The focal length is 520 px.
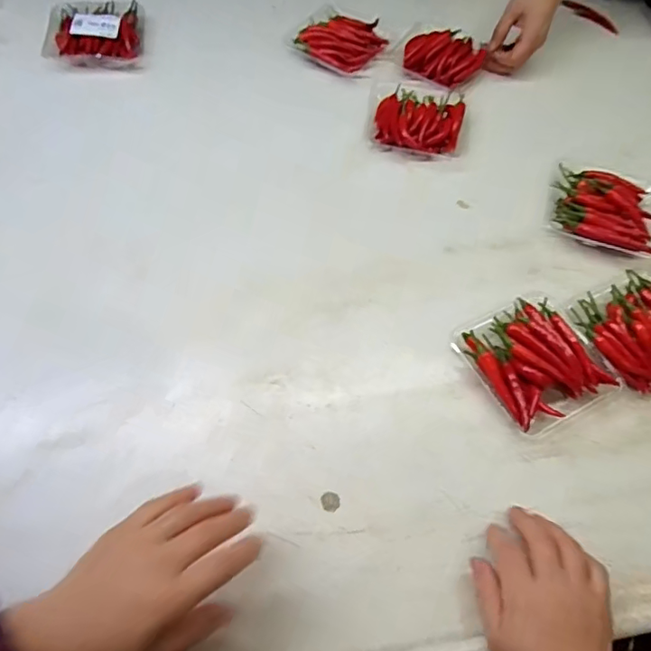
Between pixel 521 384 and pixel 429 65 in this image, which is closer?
pixel 521 384

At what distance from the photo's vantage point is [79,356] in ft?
1.623

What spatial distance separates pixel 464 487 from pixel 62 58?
73.2 centimetres

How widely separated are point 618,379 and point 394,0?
665 millimetres

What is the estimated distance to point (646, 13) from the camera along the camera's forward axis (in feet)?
2.928

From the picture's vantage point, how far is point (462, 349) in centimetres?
51.6

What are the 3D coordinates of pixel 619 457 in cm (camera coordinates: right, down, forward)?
(26.9, 12.1, 48.5)

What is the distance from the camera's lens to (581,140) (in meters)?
0.736

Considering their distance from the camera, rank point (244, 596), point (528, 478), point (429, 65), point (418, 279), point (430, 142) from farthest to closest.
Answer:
point (429, 65) → point (430, 142) → point (418, 279) → point (528, 478) → point (244, 596)

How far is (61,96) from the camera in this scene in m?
0.700

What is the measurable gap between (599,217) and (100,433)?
585 mm

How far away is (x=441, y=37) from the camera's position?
766 millimetres

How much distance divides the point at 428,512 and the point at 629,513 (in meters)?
0.183

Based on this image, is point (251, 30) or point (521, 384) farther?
point (251, 30)

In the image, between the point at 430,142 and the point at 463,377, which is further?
the point at 430,142

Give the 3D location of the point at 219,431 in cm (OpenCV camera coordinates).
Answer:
(-9.5, 9.5, 46.3)

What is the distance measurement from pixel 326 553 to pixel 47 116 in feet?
2.165

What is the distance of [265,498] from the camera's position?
44.2 centimetres

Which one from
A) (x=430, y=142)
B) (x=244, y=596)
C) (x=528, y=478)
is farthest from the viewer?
(x=430, y=142)

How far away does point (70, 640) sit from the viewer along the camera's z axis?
28.3 centimetres

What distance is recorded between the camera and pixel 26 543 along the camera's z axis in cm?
42.2

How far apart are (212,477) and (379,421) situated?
0.159 metres

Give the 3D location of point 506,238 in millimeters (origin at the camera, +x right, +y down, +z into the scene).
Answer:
(210, -100, 617)
